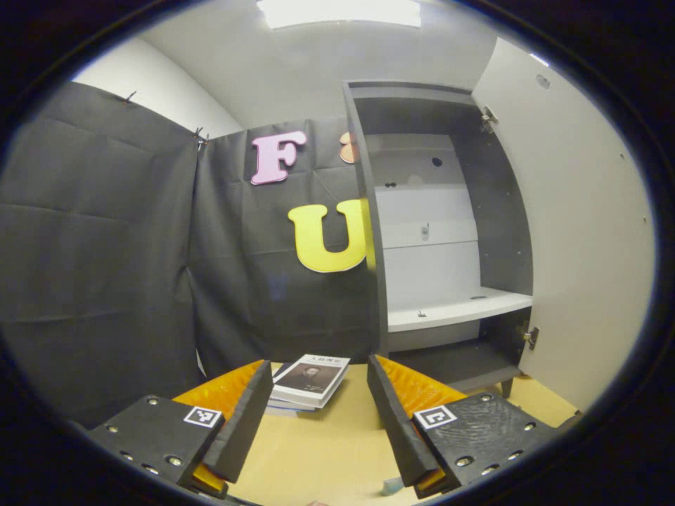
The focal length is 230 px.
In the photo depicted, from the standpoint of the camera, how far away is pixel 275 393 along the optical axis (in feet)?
1.57

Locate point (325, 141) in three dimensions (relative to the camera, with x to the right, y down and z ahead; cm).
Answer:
(-5.2, -64.7, 101.9)

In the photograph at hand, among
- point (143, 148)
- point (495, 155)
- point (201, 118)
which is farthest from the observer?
point (201, 118)

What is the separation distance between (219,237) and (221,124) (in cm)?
188.7

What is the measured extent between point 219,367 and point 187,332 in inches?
11.34

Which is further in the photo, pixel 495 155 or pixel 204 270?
pixel 204 270

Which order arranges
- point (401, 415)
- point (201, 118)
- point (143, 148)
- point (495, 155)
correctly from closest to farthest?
point (401, 415) → point (495, 155) → point (143, 148) → point (201, 118)

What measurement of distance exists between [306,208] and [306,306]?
1.574ft

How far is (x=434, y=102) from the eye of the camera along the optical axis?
433 mm

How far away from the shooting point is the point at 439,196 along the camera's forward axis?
0.68 meters

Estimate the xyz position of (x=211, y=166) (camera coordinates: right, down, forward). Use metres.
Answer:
(-0.675, -0.547, 1.004)

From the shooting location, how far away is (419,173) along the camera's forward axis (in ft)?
2.26

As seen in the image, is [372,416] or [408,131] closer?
[372,416]

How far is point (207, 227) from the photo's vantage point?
0.95 metres

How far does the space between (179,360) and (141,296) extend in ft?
1.22

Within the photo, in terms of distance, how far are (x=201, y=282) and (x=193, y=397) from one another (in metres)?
1.03

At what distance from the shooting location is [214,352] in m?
0.91

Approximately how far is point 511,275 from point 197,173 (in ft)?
4.73

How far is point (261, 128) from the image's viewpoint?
3.437ft

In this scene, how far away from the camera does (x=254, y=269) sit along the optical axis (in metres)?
0.94

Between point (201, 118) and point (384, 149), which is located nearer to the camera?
point (384, 149)

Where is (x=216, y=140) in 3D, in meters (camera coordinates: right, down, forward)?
(-0.702, -0.766, 1.035)

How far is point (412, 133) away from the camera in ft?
2.29
